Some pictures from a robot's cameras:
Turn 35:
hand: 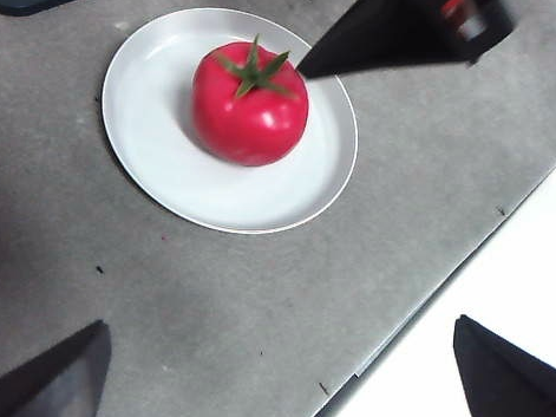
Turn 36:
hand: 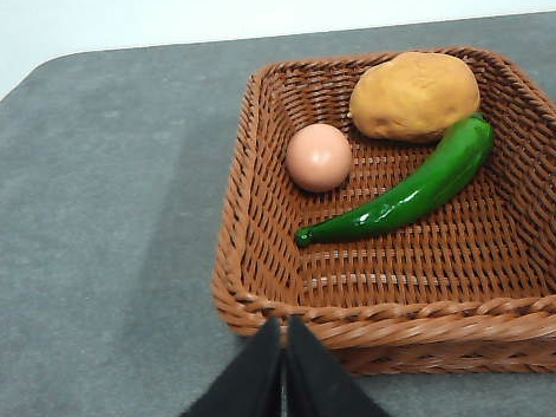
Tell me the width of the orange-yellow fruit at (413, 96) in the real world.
0.063 metres
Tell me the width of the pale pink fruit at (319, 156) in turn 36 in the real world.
0.042 metres
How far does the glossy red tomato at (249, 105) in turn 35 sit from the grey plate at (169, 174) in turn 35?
0.073 metres
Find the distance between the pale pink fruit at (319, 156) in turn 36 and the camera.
0.331 metres
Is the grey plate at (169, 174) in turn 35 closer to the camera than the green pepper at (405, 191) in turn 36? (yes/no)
No
